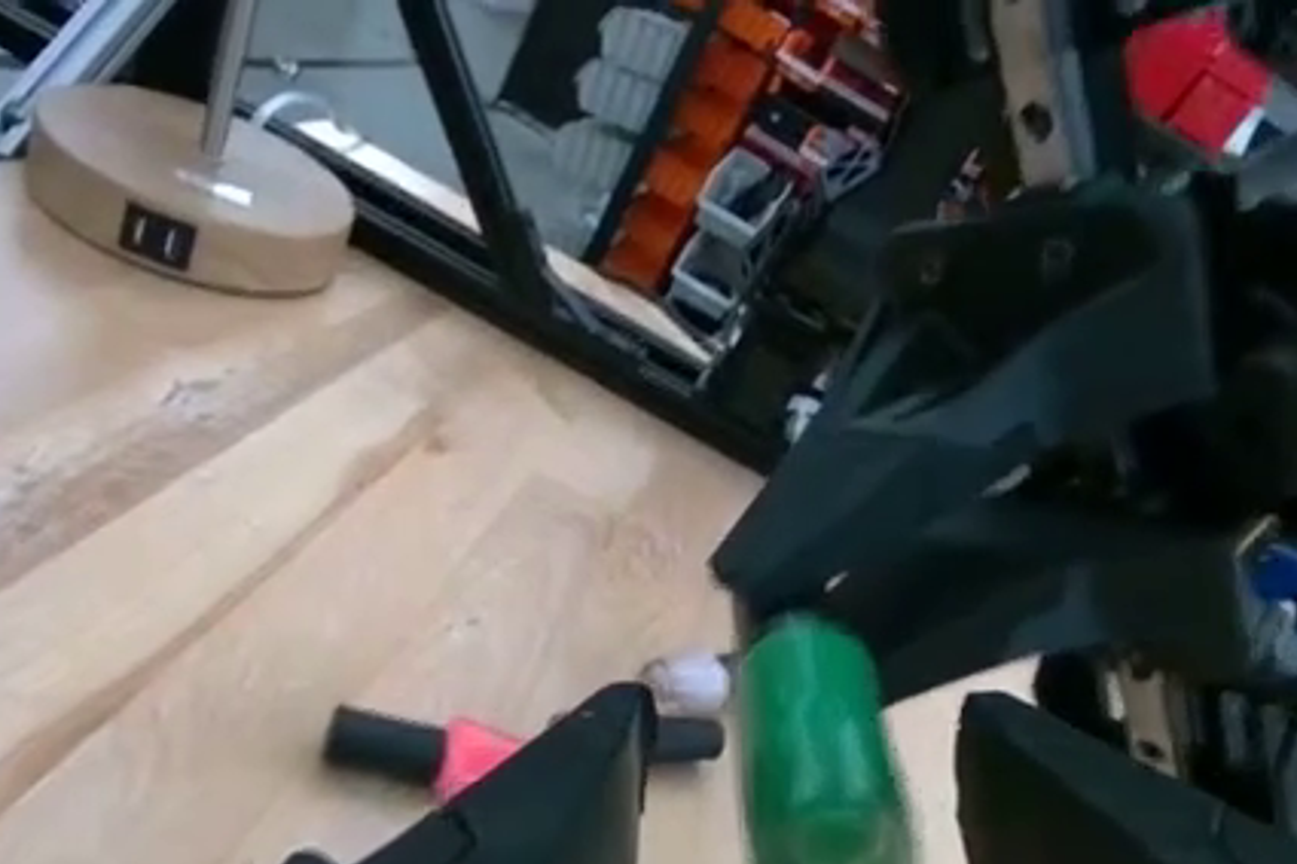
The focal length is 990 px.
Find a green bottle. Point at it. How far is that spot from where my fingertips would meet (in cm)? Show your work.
Where the fingertips would meet: pixel (793, 724), depth ≈ 10.9 cm
Green bottle: pixel (831, 844), depth ≈ 9.9 cm
Ahead = object depth - fingertip depth = 9.9 - 10.9 = -1.0 cm
Right of the fingertips ≈ 0.3 cm
Down from the fingertips ≈ 1.0 cm
Distance = √(ahead² + right² + down²) = √((-1.0)² + 0.3² + 1.0²) = 1.4 cm
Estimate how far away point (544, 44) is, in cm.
354.2
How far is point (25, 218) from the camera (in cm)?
41.6
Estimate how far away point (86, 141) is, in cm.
42.4
